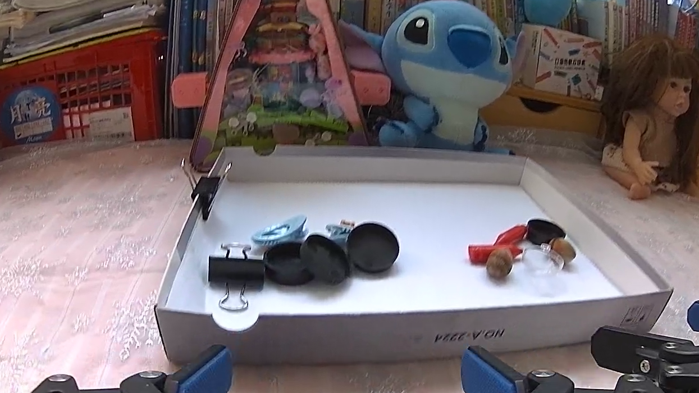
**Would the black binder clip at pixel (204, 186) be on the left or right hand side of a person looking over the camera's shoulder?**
Left

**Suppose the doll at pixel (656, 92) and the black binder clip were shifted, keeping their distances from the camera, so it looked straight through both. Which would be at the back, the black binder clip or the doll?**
The doll

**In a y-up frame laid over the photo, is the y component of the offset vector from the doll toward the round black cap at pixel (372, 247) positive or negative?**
Negative

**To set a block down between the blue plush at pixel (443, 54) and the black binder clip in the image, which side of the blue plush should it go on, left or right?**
Left

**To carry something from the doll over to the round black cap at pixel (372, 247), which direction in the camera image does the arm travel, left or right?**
Left

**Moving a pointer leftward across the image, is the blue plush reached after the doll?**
Yes

